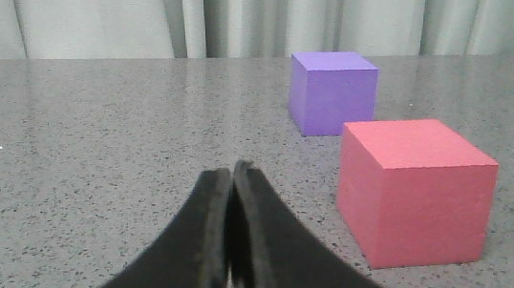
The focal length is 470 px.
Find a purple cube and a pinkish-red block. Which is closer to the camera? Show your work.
Purple cube: pixel (331, 93), depth ≈ 39.2 cm
Pinkish-red block: pixel (415, 191), depth ≈ 23.3 cm
Depths: 23.3 < 39.2
Closer to the camera: pinkish-red block
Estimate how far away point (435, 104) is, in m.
0.48
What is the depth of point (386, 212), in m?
0.24
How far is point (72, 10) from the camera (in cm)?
62.9
